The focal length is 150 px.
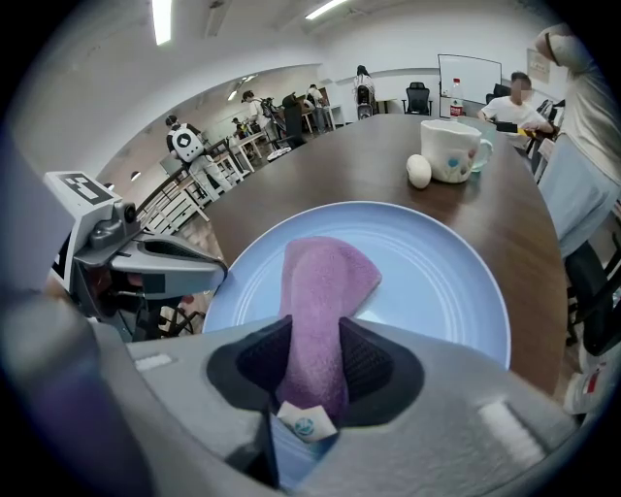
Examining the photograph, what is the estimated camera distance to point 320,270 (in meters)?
0.11

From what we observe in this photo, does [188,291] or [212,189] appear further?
[212,189]

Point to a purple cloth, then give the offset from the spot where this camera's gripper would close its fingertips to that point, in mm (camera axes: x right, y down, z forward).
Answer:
(325, 277), offset (16, -30, -3)

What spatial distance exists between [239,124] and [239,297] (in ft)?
17.02

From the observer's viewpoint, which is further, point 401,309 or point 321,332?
point 401,309

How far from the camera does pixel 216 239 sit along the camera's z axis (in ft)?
0.90

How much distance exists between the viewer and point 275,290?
0.15 meters

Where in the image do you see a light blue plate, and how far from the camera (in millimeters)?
(441, 281), 99 millimeters

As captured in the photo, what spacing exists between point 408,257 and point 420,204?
0.341 feet

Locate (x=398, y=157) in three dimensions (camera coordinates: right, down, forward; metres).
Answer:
(0.195, -0.200, 0.280)

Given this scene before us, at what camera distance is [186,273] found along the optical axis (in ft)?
0.32

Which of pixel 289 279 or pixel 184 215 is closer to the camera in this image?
pixel 289 279

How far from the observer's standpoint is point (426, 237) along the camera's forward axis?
118 millimetres

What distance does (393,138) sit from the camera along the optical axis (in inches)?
14.83

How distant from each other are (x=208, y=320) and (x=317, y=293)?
0.12m

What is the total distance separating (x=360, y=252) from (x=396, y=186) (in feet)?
0.56

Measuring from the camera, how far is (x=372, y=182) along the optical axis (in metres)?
0.24

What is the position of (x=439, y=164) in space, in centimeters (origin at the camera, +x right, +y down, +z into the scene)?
(19.6, -12.5, 16.9)

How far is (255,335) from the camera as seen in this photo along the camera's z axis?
6.3 centimetres

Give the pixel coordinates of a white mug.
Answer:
(451,150)
